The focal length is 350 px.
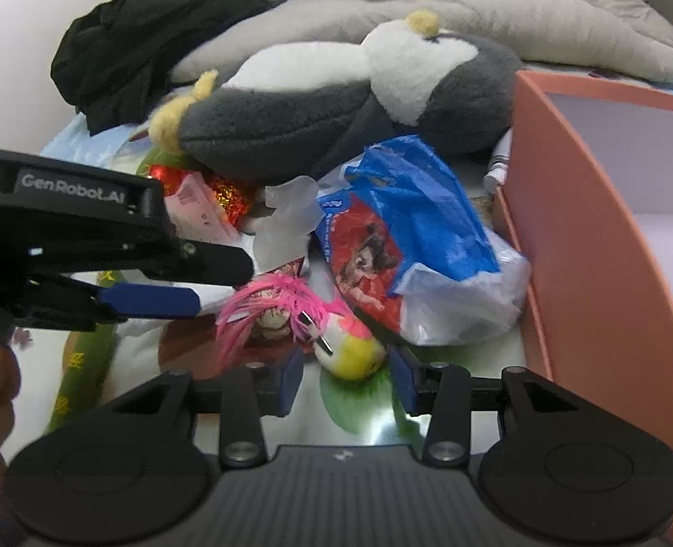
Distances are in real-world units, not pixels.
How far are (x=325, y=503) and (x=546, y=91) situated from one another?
8.25 inches

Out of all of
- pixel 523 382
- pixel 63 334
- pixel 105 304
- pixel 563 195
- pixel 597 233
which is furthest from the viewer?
pixel 63 334

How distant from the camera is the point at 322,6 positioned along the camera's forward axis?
1.715 feet

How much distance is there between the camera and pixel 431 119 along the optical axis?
0.742 ft

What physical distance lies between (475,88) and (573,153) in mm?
128

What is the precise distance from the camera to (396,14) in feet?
1.26

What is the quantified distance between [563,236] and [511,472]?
120 millimetres

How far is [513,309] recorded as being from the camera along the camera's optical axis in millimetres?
150

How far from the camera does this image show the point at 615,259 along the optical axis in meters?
0.09

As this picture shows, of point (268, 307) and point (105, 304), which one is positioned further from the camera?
point (268, 307)

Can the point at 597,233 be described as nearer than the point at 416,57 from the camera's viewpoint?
Yes

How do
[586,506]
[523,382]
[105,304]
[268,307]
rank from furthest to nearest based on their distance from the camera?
[268,307], [105,304], [523,382], [586,506]

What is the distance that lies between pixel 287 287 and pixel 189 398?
123 millimetres

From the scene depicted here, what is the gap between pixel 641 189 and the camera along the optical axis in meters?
0.19

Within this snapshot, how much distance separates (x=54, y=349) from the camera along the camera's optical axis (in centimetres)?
24.1

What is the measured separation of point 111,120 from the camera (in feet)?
1.61

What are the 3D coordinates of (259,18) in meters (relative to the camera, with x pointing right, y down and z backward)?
(-0.159, -0.508, -0.548)

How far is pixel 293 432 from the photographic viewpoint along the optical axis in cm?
17.9

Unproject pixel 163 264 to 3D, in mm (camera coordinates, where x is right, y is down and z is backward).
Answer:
(-64, -3, -119)

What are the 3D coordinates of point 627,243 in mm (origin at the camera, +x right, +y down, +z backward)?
(91, -9, -81)

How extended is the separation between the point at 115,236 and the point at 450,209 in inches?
5.42

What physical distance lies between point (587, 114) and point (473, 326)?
15.2 centimetres

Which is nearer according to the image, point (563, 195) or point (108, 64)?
point (563, 195)
